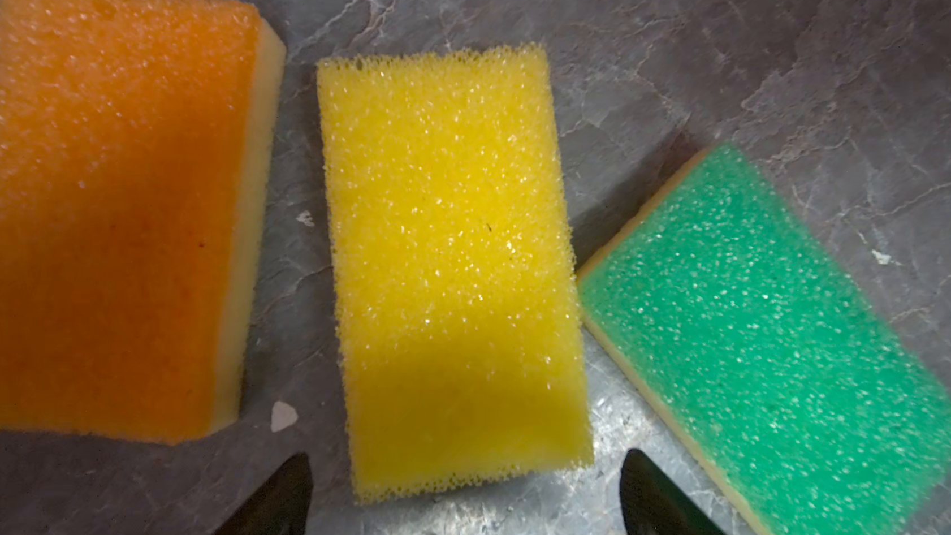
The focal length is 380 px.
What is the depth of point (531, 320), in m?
0.11
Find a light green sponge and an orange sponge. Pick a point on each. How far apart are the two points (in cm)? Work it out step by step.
Light green sponge: at (772, 353), depth ≈ 11.4 cm
Orange sponge: at (103, 213), depth ≈ 10.2 cm
Difference across the image ≈ 19.3 cm
Depth difference = 11.4 - 10.2 = 1.2 cm
Total distance = √(difference across the image² + depth difference²) = √(19.3² + 1.2²) = 19.3 cm
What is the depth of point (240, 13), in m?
0.11
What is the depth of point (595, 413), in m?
0.13
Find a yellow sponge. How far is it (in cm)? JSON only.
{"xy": [456, 272], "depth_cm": 10.8}
